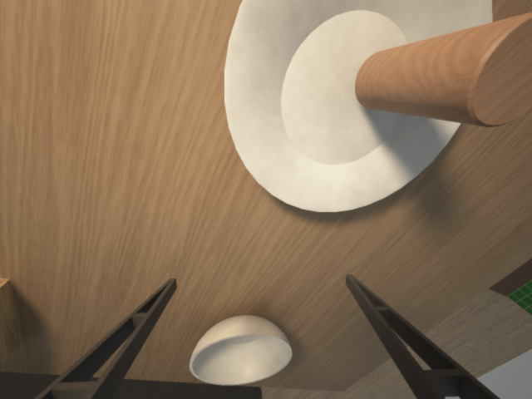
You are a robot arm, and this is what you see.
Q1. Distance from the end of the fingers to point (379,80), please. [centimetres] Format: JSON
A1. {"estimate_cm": 12.3}

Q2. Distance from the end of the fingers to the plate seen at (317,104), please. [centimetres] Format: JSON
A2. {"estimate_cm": 11.5}

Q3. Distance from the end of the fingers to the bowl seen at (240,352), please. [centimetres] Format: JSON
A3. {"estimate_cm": 22.4}

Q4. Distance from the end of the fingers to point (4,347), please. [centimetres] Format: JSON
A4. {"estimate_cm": 27.6}

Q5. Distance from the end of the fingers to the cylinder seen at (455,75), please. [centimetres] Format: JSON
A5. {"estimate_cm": 11.5}

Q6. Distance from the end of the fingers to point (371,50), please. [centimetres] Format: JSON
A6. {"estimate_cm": 14.9}

